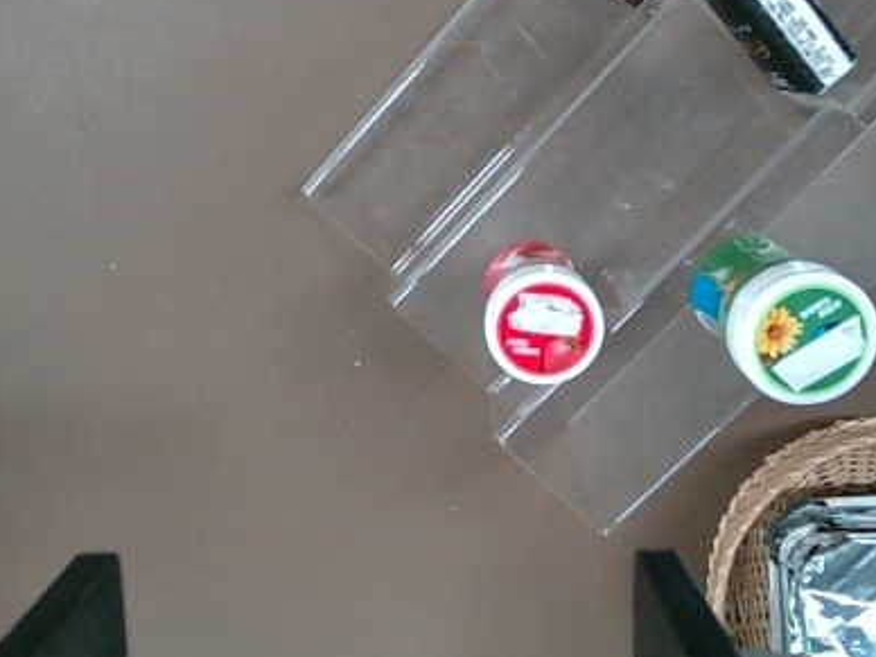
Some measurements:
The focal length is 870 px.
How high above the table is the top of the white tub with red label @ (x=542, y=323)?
approx. 6.8 inches
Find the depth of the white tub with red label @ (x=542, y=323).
approx. 15.8 inches
